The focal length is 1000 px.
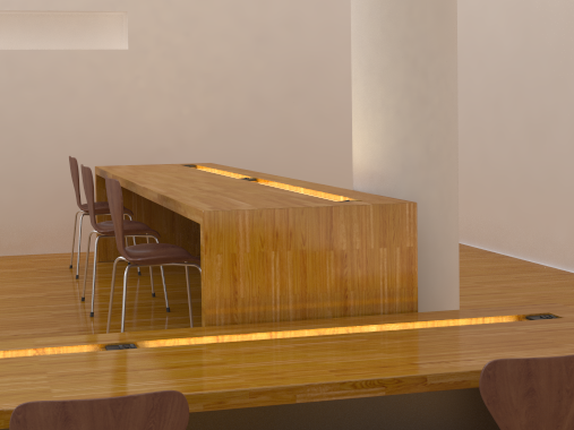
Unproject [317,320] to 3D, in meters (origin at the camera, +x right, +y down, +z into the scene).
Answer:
(0.10, 0.35, 3.39)

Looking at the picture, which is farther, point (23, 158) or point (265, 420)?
point (23, 158)

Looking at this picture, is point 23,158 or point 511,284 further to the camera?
point 23,158

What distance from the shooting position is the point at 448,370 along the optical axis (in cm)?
275

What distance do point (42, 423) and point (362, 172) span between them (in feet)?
7.19

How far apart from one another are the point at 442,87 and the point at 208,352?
1.60m

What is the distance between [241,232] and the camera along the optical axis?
131 inches

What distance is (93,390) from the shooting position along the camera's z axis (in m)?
2.55

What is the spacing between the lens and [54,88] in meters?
6.65

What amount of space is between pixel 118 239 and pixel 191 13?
338cm

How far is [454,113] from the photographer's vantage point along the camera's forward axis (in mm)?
4054

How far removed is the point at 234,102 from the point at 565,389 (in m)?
4.76

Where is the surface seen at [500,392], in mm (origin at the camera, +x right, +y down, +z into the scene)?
(516, 428, 2508)

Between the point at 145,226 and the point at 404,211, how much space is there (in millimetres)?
1849

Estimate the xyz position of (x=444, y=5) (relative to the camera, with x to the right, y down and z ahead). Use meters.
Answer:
(0.62, -0.83, 3.96)

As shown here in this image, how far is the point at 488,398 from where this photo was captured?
8.22ft

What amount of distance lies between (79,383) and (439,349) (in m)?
1.05

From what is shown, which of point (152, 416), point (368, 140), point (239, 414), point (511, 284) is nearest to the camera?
point (152, 416)

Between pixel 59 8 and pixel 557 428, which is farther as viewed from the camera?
pixel 59 8

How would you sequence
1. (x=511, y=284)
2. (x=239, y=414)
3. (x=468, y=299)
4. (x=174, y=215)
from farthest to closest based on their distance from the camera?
(x=174, y=215) → (x=511, y=284) → (x=468, y=299) → (x=239, y=414)

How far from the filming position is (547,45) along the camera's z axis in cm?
593

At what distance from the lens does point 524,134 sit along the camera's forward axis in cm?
623

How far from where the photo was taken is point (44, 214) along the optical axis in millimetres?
6709
